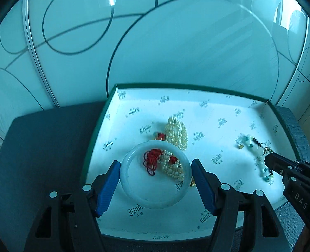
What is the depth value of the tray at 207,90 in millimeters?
~202 millimeters.
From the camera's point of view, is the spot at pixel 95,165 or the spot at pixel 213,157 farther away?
The spot at pixel 213,157.
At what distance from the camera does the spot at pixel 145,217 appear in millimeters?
~106 millimeters.
